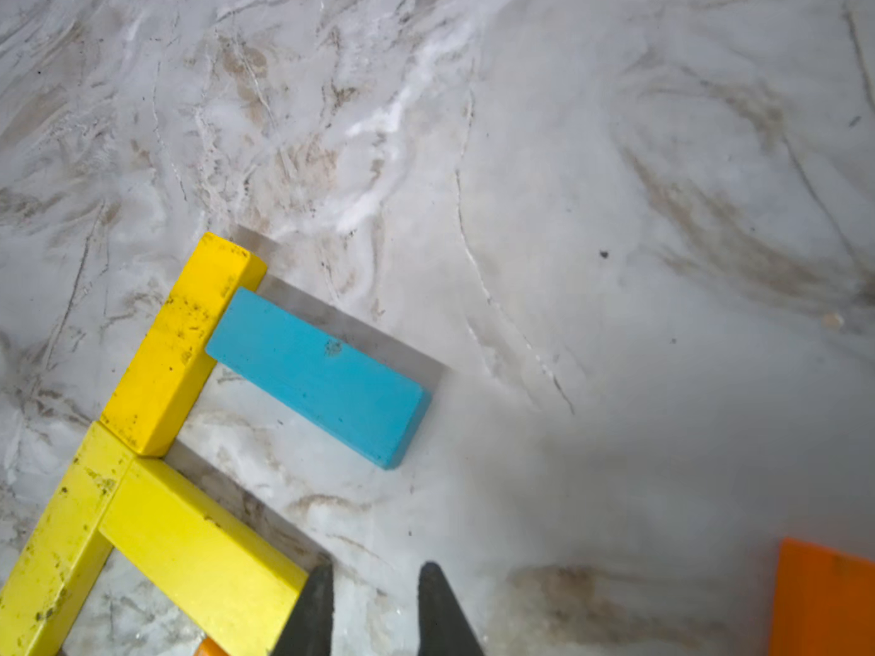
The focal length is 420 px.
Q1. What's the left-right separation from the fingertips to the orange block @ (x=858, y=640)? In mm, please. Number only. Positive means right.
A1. 110

